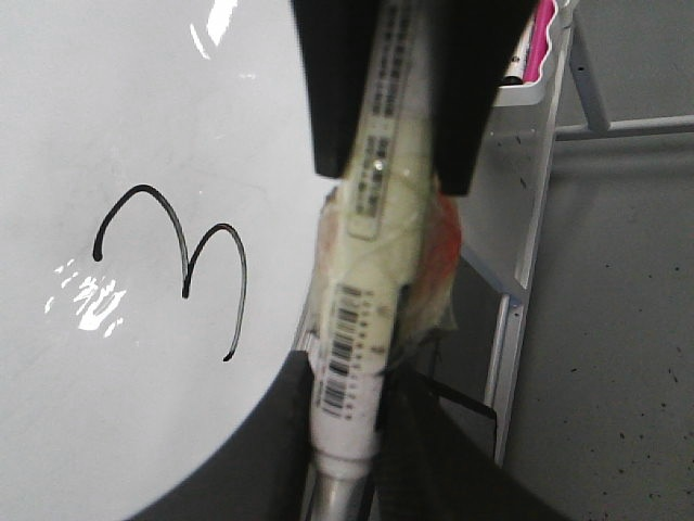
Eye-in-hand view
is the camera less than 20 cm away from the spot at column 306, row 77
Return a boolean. True
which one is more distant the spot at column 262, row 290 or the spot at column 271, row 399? It's the spot at column 262, row 290.
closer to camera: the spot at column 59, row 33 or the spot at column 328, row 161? The spot at column 328, row 161, I think.
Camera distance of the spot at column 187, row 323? Somewhere near 27.1 cm.
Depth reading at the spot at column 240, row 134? Around 29.9 cm.
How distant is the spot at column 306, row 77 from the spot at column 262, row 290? Roughly 21.5 cm.
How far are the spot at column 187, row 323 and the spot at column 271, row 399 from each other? Straight line: 19.4 cm.
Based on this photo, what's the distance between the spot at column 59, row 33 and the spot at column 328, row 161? Estimated: 24.1 cm.
